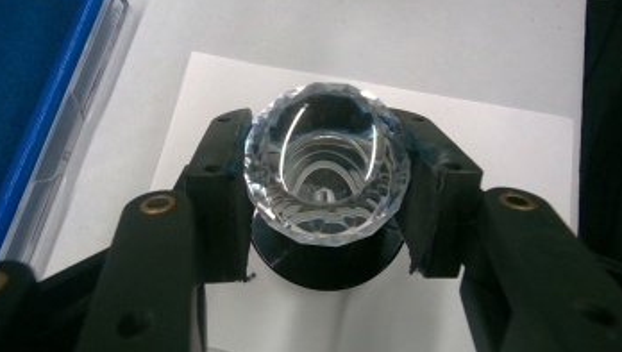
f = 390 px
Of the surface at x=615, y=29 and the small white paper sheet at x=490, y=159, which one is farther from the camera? Of the two, the small white paper sheet at x=490, y=159 and the surface at x=615, y=29, the farther is the surface at x=615, y=29.
